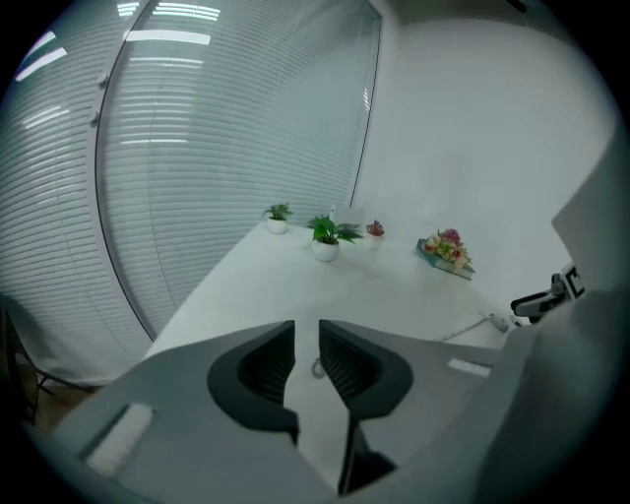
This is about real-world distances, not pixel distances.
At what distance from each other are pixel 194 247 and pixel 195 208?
0.133 metres

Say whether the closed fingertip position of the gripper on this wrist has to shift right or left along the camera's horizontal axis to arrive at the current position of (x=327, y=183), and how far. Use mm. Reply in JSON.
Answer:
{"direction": "right", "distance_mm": 62}

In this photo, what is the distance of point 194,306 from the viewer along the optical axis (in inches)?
5.77

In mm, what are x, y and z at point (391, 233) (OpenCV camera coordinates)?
(528, -111, 933)

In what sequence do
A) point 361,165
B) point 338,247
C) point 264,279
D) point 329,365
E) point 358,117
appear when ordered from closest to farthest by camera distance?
point 329,365, point 264,279, point 338,247, point 358,117, point 361,165

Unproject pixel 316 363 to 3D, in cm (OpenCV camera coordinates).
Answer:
(0.3, 11.3, 12.6)

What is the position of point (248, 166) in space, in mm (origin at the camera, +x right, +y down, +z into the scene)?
(-217, -280, 436)

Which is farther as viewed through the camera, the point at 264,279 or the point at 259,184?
the point at 259,184

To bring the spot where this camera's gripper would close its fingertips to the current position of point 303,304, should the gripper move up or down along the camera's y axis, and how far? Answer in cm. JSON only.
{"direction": "down", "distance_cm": 2.3}

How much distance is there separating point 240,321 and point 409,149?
46.52 inches

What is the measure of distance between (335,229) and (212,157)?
42.0 cm

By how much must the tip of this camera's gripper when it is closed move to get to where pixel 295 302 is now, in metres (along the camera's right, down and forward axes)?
(-0.032, 0.020, 0.089)

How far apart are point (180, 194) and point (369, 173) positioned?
3.251ft

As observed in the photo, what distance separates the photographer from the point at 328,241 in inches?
12.11

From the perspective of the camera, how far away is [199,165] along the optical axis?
1.102 ft

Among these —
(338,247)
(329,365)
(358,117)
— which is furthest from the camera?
(358,117)

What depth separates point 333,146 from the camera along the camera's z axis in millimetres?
619

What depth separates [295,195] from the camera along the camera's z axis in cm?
61.6

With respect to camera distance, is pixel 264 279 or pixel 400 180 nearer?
pixel 264 279

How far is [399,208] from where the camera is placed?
0.869 metres

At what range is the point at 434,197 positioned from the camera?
0.710 metres

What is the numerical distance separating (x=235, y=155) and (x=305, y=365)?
547mm

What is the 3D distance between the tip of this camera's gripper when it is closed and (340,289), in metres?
0.139

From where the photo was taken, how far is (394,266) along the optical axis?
0.374m

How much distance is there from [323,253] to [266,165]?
398 millimetres

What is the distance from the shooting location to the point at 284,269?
0.882ft

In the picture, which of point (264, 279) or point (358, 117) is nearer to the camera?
point (264, 279)
